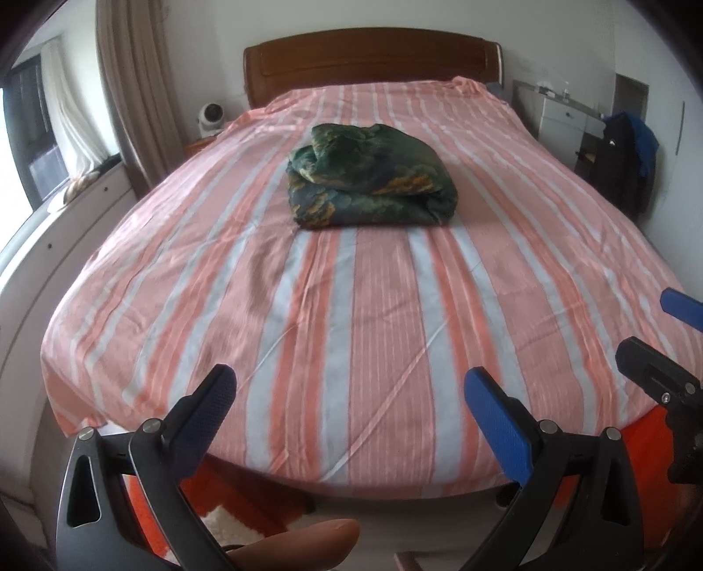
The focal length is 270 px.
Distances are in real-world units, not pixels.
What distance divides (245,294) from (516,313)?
14.49 inches

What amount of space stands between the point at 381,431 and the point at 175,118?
9.333 ft

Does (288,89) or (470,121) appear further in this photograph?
(288,89)

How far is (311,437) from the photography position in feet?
0.79

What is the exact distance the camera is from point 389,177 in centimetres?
37.8

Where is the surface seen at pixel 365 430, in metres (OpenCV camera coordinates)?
(0.016, 0.130, 0.239)

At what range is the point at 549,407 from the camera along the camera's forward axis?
219 mm

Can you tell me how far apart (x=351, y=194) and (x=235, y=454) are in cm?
39.8

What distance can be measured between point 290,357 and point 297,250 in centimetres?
18.8

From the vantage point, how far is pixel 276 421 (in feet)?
0.83

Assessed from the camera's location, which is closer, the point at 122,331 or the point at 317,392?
the point at 317,392

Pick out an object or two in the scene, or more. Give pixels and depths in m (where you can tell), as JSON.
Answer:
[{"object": "wooden headboard", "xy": [373, 57]}, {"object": "dark green patterned garment", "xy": [371, 178], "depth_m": 0.381}]

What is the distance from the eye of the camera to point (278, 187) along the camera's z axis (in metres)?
0.59

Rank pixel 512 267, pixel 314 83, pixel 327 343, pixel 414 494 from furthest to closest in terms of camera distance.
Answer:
pixel 314 83 > pixel 512 267 > pixel 327 343 > pixel 414 494

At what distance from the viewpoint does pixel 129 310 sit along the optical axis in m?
0.35

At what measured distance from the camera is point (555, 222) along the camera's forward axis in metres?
0.45

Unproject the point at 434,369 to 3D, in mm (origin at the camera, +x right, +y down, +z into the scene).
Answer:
(90, 78, 273)

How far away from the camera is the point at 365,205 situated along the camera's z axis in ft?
1.37
